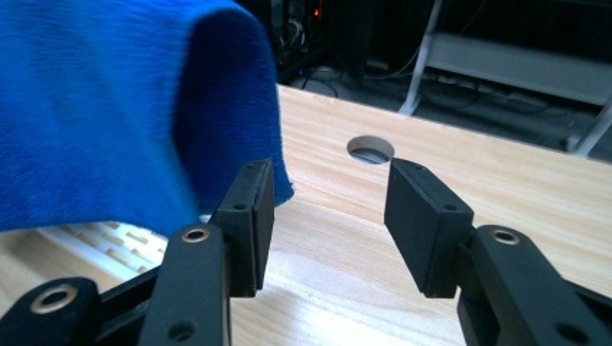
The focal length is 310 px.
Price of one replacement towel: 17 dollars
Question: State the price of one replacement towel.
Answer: 17 dollars

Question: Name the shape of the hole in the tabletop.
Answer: Round

Question: Of the spot at column 363, row 221 and the tabletop at column 370, row 150, is the latter farther from the camera? (yes/no)
Answer: yes

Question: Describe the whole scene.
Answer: Two black gripper fingers reach over a light wooden tabletop that has a hole through it. A blue cloth hangs in the upper left, partly covering a white slotted object. Behind the table is a dark area with cables, a small red light and a pale metal frame.

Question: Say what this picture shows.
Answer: A black gripper is open above a light wood table, with a blue cloth hanging at the left.

Question: How far off is the spot at column 363, row 221 from the tabletop at column 370, row 150? Use a full sentence.
Answer: The estimated distance from the spot at column 363, row 221 to the tabletop at column 370, row 150 is 10.2 cm.

